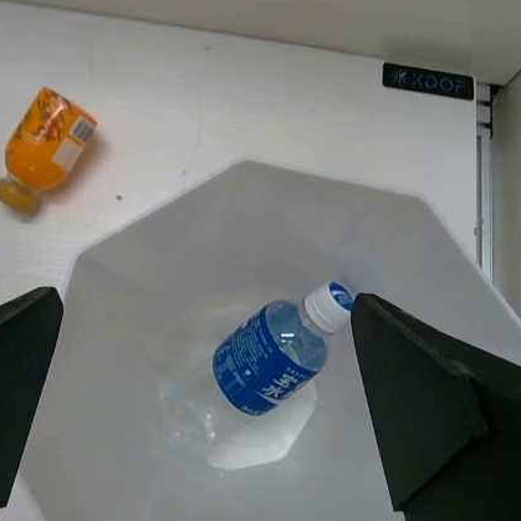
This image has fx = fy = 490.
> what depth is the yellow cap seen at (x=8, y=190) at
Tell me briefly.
Looks like 47.8 centimeters.
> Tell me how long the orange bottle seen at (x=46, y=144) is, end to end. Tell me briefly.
11.8 centimeters.
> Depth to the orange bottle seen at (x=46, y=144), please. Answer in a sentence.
The camera is 46.2 centimeters from the orange bottle seen at (x=46, y=144).
